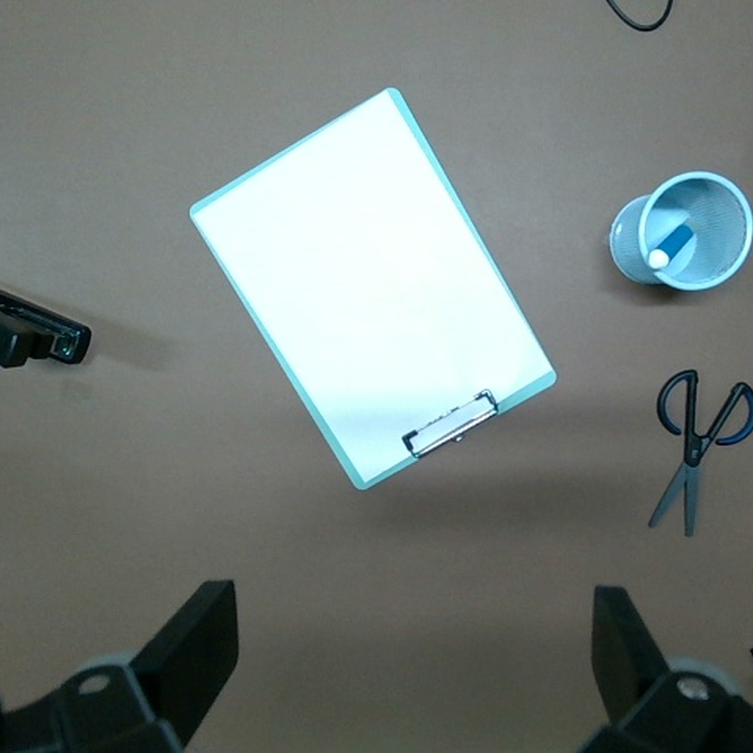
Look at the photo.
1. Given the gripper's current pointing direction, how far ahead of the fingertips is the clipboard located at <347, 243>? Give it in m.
0.415 metres.
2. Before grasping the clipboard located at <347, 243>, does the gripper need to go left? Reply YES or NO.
YES.
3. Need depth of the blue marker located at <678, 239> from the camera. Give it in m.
0.497 metres.
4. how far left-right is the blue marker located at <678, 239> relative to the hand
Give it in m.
0.193 metres to the right.
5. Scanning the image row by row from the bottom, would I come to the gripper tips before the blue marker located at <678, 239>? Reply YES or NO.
YES.
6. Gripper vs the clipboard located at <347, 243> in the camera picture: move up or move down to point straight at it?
Up.
